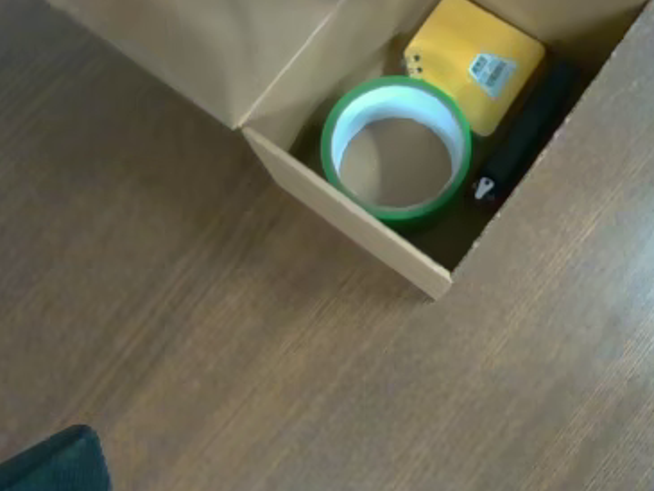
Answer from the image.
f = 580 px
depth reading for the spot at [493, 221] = 36 cm
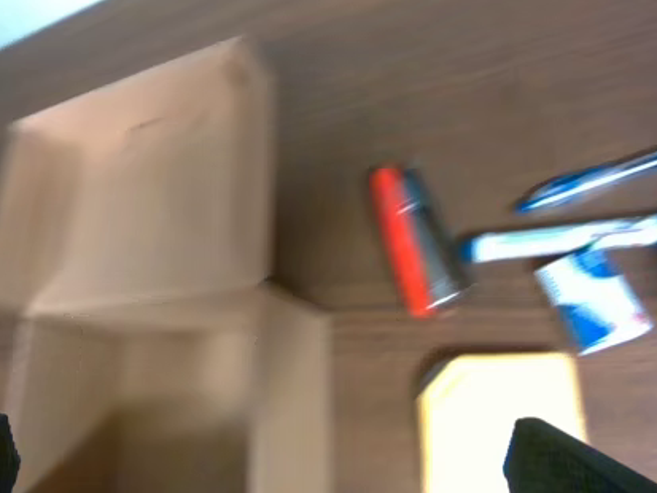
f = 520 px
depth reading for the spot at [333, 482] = 33 cm
